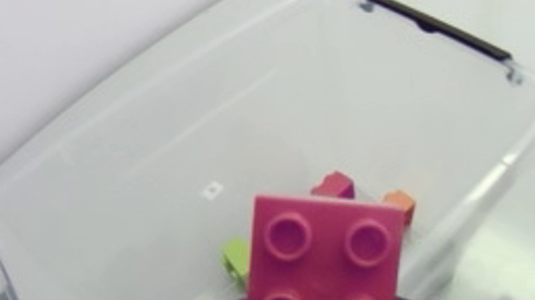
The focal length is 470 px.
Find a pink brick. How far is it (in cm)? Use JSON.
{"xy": [325, 248], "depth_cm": 9.9}
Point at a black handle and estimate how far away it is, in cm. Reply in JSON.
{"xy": [423, 19], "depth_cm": 26.3}
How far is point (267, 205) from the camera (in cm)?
9.9
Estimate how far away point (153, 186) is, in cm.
28.5
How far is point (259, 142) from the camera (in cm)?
33.0
